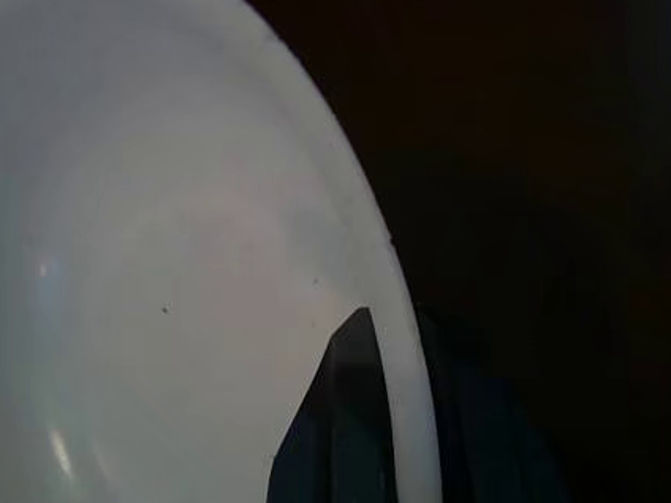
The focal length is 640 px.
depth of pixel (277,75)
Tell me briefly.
Somewhere near 75 mm.
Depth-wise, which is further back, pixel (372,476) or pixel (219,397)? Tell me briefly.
My answer is pixel (219,397).
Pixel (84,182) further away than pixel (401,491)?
Yes
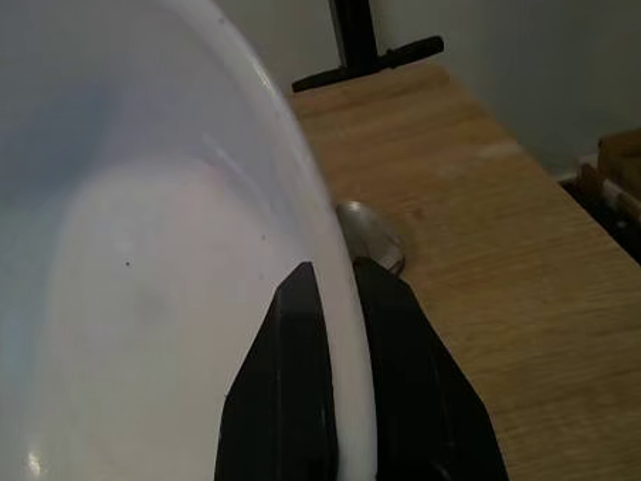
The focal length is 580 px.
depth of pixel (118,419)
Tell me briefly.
Somewhere near 136 mm.
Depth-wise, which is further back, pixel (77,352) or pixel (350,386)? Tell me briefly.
My answer is pixel (77,352).
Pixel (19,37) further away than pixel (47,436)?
No
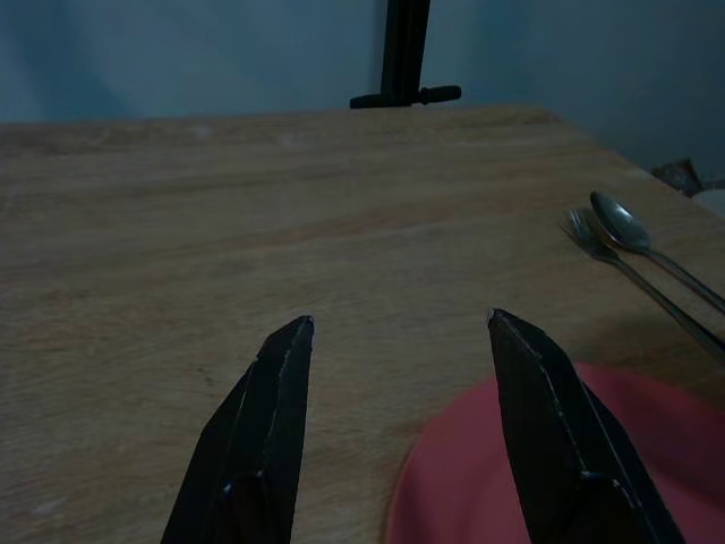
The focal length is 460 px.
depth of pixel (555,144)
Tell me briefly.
Somewhere near 512 mm.
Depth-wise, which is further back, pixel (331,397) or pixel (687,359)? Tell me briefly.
My answer is pixel (687,359).
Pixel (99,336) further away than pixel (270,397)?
Yes
